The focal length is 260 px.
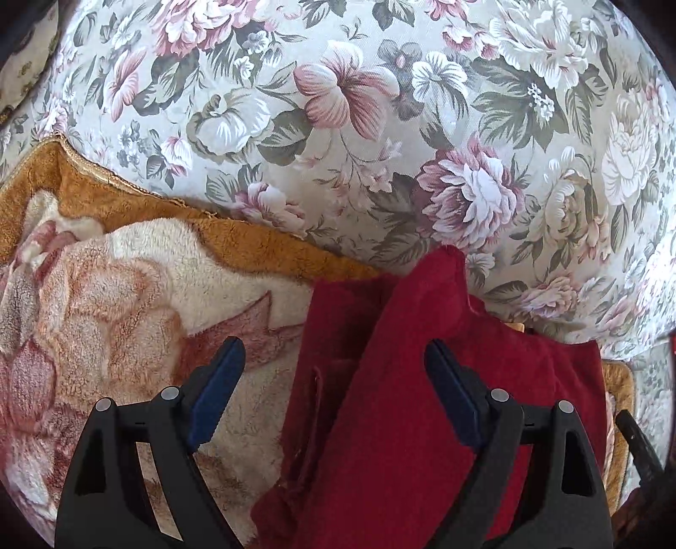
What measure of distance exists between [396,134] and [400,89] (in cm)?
3.0

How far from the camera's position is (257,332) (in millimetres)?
162

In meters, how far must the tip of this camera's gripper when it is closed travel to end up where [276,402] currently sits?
0.05

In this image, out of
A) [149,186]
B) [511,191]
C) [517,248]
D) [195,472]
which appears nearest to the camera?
[195,472]

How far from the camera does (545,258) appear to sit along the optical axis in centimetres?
17.1

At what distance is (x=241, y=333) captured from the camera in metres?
0.16

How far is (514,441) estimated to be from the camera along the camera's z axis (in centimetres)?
4.7

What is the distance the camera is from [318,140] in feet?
0.50

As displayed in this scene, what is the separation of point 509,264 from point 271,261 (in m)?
0.19

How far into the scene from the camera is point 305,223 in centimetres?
19.5

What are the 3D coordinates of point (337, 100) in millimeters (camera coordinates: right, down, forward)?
(2, -109, 134)

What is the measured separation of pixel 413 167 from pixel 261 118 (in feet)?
0.34

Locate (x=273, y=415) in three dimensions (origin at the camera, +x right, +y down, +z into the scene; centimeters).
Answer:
(-3.7, 8.2, 13.6)

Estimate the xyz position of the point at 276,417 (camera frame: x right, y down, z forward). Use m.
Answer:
(-0.035, 0.084, 0.136)

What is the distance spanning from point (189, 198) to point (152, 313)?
4.28 inches

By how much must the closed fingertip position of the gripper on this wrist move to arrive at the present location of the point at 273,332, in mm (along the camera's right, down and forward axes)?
(-40, 2, 34)

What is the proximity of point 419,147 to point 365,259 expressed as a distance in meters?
0.10

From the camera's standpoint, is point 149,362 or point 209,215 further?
point 209,215

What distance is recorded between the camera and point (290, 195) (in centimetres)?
18.0

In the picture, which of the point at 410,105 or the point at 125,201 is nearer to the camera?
the point at 410,105

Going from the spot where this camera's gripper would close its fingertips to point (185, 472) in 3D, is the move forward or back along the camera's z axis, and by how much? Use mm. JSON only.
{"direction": "back", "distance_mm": 90}

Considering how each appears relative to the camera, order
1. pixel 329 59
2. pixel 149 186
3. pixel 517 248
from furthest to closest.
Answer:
pixel 149 186 → pixel 517 248 → pixel 329 59

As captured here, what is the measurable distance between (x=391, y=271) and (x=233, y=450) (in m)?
0.18

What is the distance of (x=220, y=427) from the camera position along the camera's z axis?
0.12m

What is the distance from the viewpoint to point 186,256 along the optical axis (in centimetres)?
16.3

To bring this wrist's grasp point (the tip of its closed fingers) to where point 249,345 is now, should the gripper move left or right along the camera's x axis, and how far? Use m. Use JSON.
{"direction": "left", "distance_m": 0.054}

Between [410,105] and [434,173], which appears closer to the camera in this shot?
[410,105]
